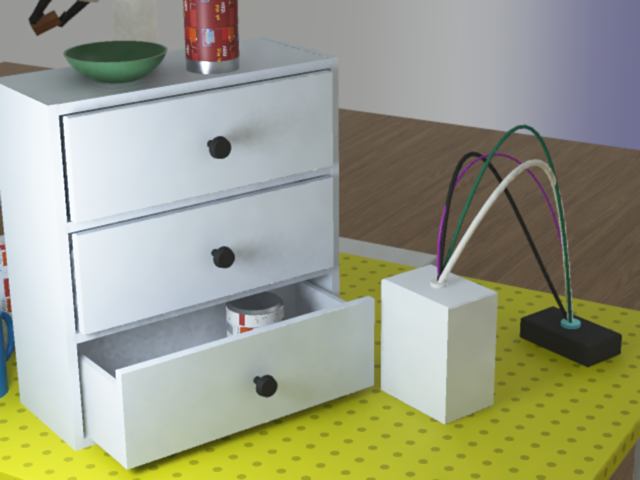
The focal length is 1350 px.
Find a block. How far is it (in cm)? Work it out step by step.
Position in the image: (46, 23)
Edge pixels: (33, 29), (57, 17)
Size in pixels = √((57 - 33)² + (29 - 17)²) = 27 px
True size ≈ 5.1 cm
Distance = focal length · true size / size in pixels = 1350 · 5.1 / 27 = 255.0 cm
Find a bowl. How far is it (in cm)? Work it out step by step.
Position in the image: (115, 54)
Edge pixels: (67, 61), (161, 61)
Size in pixels = 161 - 67 = 94 px
True size ≈ 10.8 cm
Distance = focal length · true size / size in pixels = 1350 · 10.8 / 94 = 155.1 cm
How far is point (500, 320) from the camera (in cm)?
197.9
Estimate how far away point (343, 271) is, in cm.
216.7
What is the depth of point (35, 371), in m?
1.68
